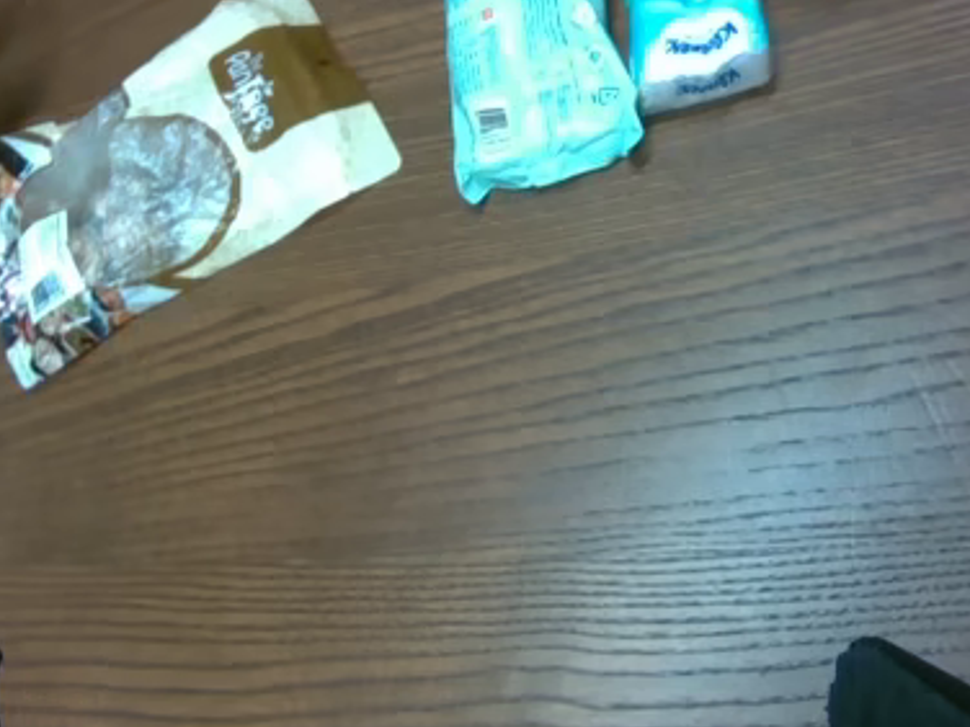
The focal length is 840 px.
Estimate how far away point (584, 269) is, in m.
0.331
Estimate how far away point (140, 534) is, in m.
0.374
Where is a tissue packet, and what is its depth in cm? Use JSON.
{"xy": [700, 39], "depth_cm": 31.8}
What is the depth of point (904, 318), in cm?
27.5
